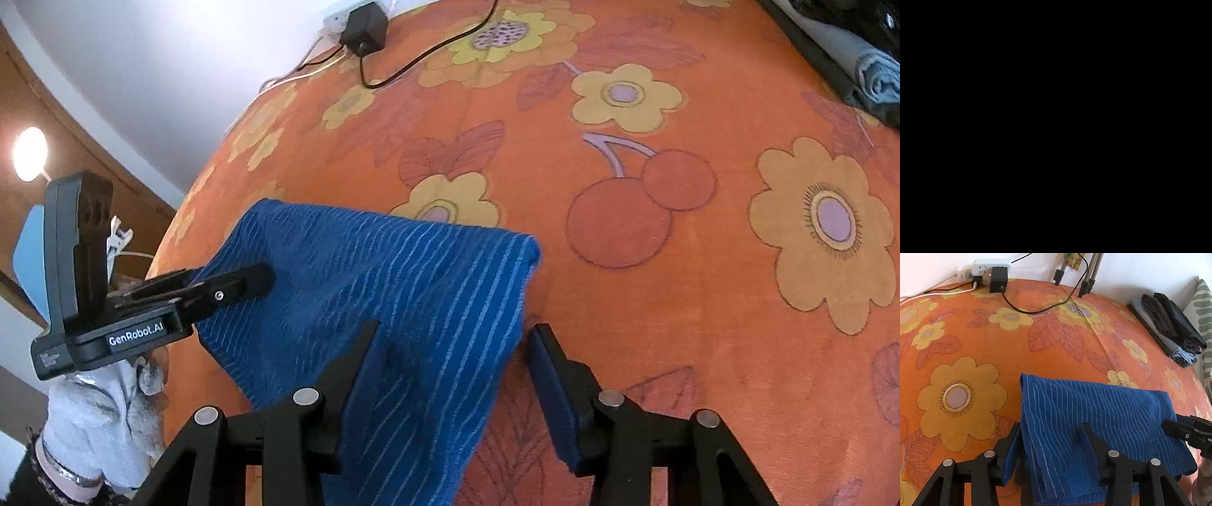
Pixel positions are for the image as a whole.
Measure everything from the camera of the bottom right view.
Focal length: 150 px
Query: I'd like to know which is nearer the camera: the surface at 1166,361 or the blue pinstriped pants at 1087,420.
Result: blue pinstriped pants at 1087,420
Query: In this photo, does the orange flowered bedspread at 959,363 lie less than 310 millimeters from the point the shot was taken from?
Result: yes
Query: If I'm looking through this camera, how far away is the black adapter at 993,275? Use mm. Roughly is fine. Leave out the unit.
Result: 227
Query: Could you estimate how much farther the surface at 998,287 is from the camera than the surface at 980,390? Use mm. Roughly is fine. Leave out the unit.
Result: 112
Query: The surface at 1166,402 or the surface at 1032,280, which one's closer?
Result: surface at 1166,402
Query: So how far away from us is the surface at 1155,334 in this picture? Use mm. Roughly is fine. Leave out the unit.
Result: 364
